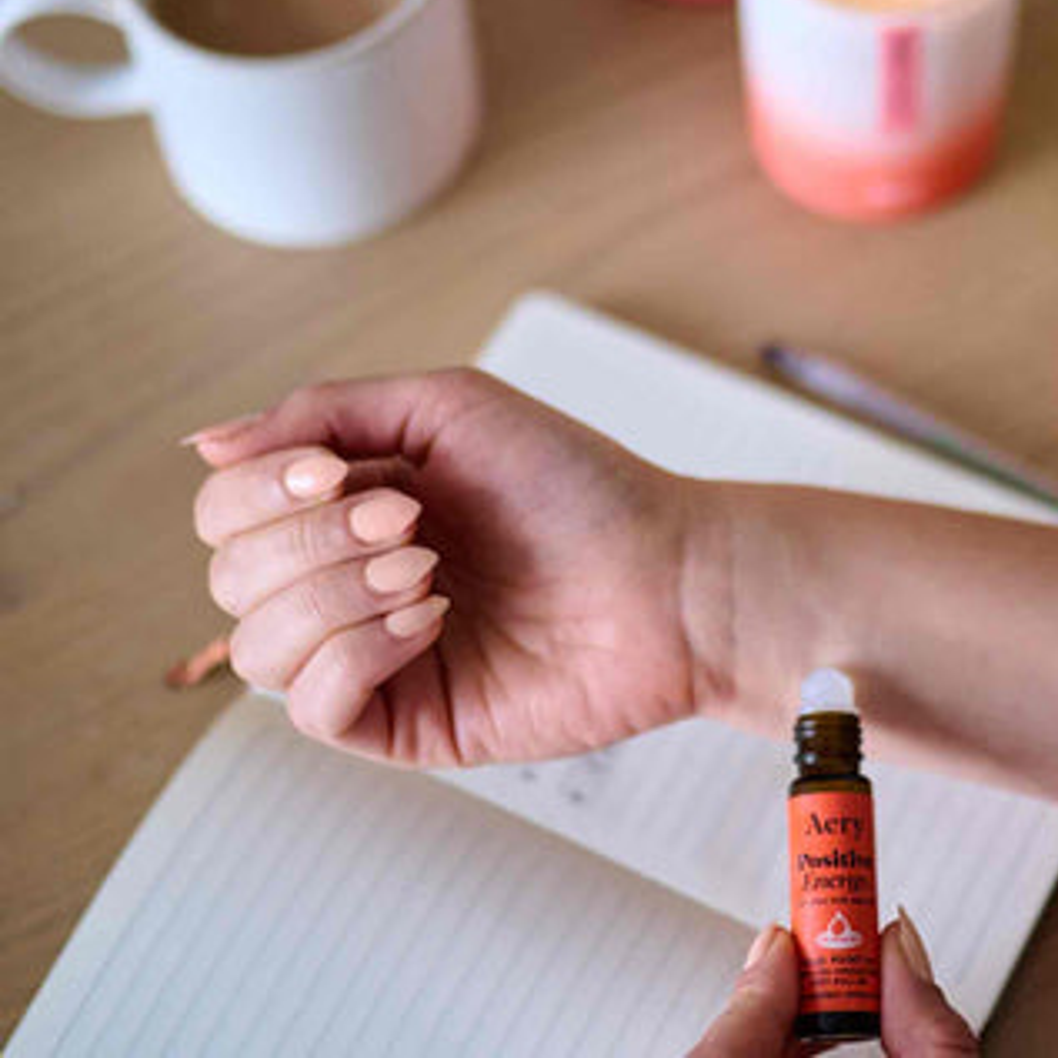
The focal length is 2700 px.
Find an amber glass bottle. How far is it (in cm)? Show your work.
Pixel: (832, 866)
Opposite edges: (826, 672), (839, 1039)
Span in the image = √((839 - 826)² + (1039 - 672)²) = 367 px
Real span ≈ 7.8 cm
Distance = focal length · real span / span in the image = 2700 · 7.8 / 367 = 57.4 cm
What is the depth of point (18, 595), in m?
0.702
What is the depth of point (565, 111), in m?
0.783
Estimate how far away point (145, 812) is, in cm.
67.2
